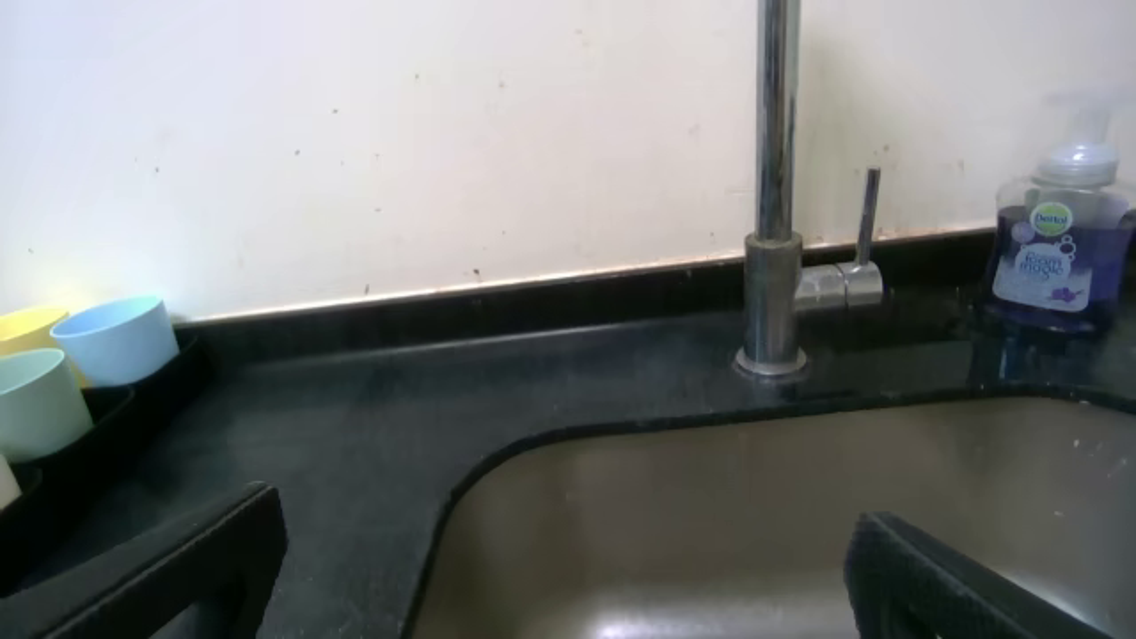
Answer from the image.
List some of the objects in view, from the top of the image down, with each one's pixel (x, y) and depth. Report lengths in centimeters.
1. purple soap bottle: [1064, 229], 40.3 cm
2. chrome faucet: [776, 284], 39.6 cm
3. blue cup: [126, 339], 45.3 cm
4. black tray: [59, 489], 36.1 cm
5. metal sink: [744, 529], 42.2 cm

